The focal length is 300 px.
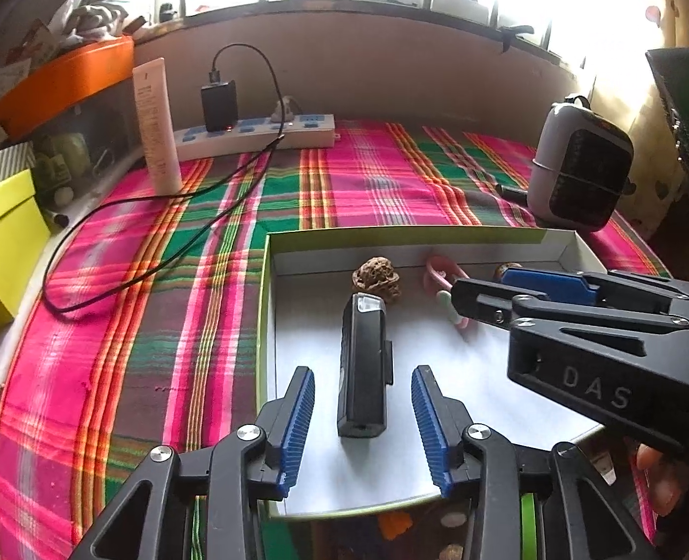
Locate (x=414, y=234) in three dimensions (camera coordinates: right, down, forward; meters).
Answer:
(0.043, -0.029, 0.184)

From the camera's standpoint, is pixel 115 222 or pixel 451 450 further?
pixel 115 222

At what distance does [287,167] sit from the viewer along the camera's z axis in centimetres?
30.7

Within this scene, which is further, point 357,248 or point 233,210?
point 233,210

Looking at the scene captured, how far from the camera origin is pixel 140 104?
0.673 feet

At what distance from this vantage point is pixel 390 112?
0.477 meters

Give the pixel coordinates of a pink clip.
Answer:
[442,265]

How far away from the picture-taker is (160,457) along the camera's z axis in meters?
0.061

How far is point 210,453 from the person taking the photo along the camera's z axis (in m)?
0.072

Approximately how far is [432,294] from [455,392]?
0.066 m

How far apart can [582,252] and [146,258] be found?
1.149 feet

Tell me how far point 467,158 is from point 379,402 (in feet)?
1.193

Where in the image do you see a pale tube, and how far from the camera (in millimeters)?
(156,126), 221 millimeters

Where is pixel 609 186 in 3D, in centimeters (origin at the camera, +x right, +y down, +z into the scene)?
(26.8, -10.2, 21.0)

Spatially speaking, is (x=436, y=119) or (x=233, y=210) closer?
(x=233, y=210)

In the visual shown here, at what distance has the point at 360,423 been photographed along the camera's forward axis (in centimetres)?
10.8

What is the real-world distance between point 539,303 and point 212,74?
1.394ft

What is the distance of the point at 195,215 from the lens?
246 mm

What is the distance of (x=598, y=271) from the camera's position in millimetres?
172
